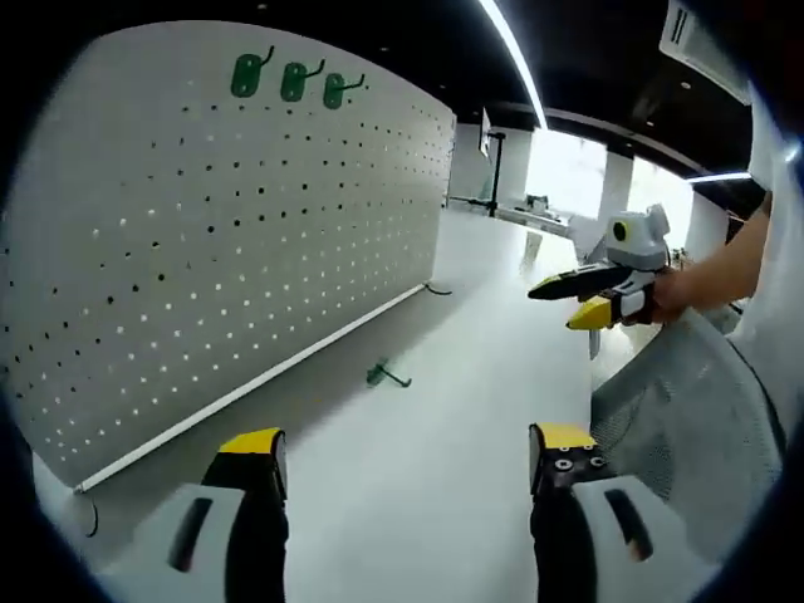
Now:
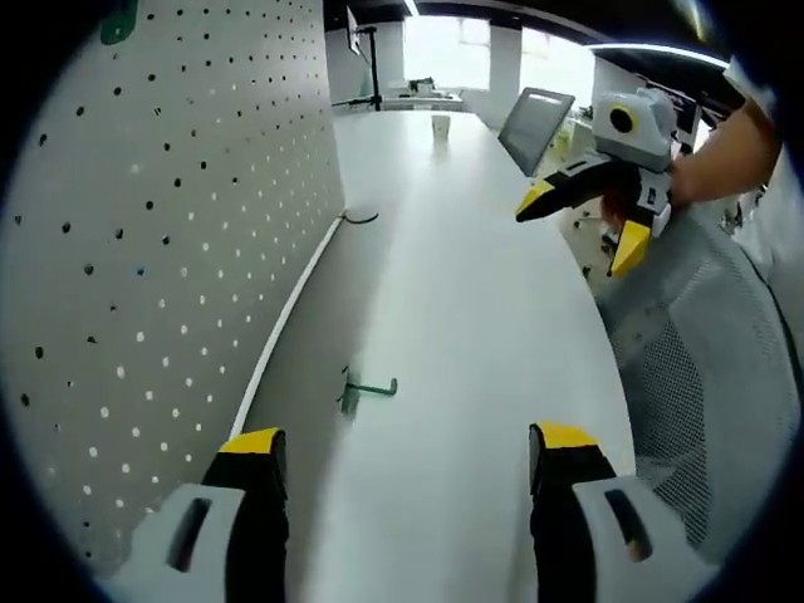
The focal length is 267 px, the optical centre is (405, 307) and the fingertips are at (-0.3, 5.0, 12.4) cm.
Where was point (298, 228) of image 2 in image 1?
[383, 278]
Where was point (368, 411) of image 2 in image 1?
[385, 387]
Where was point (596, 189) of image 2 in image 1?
[596, 284]
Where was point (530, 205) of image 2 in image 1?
[540, 287]
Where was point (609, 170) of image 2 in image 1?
[613, 276]
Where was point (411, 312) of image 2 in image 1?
[444, 351]
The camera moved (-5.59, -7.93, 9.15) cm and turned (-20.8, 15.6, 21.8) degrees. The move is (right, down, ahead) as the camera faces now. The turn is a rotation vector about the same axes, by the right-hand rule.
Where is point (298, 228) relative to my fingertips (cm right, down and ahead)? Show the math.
Match in image 1: (383, 278)
Lens distortion: too large to triangulate
Depth ~ 27.3 cm
Right of the camera ~ -12.0 cm
Down from the camera ~ -8.9 cm
From the fingertips = (right, down, depth) - fingertips = (-12.0, -8.9, 27.3) - (-0.3, 5.0, 12.4) = (-11.7, -13.9, 14.9) cm
Between the fingers? no
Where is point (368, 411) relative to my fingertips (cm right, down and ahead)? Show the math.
Match in image 1: (385, 387)
Lens distortion: small
Corrected for the turn = (385, 387) rotated by (20.8, -15.6, -21.8) degrees = (326, 306)
Parallax in y = 306 - 411 = -105 px
Pixels from centre = 306 - 307 = -1 px
Depth = (focal length * move down - pixels from centre * move ahead) / parallax = (267 * (-7.93) - (-1) * 9.15) / (-105) = (-2117.31 - (-9.15)) / (-105) = -2108.16 / (-105) = 20.1 cm
Right of the camera ~ -2.9 cm
Down from the camera ~ 8.3 cm
From the fingertips = (right, down, depth) - fingertips = (-2.9, 8.3, 20.1) - (-0.3, 5.0, 12.4) = (-2.6, 3.3, 7.7) cm
Between the fingers? no
